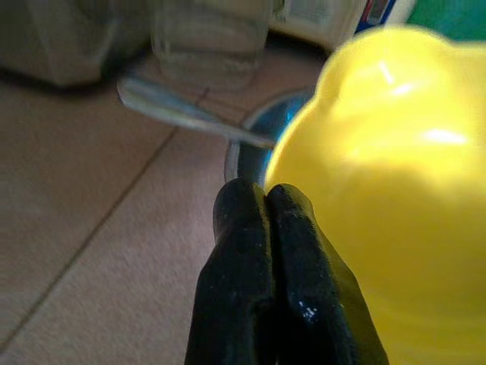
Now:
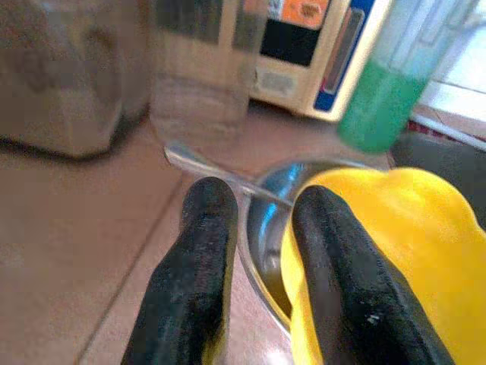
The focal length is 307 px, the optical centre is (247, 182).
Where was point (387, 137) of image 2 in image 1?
hidden
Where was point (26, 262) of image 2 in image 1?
out of view
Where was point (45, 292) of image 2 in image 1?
[6, 234]
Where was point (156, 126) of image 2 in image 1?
[159, 59]
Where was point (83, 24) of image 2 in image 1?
out of view
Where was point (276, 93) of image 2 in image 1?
[305, 24]
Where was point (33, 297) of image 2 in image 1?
out of view
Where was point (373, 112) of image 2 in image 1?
hidden
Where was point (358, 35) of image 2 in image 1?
out of view
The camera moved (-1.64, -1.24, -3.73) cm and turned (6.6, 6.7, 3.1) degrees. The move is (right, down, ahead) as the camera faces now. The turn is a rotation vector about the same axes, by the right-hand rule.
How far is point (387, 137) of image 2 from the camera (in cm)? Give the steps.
Same point in image 1: hidden, so can't triangulate
Depth by eye ≈ 30.5 cm
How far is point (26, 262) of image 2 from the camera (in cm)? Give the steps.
Same point in image 1: out of view, so can't triangulate
Depth by eye ≈ 16.2 cm
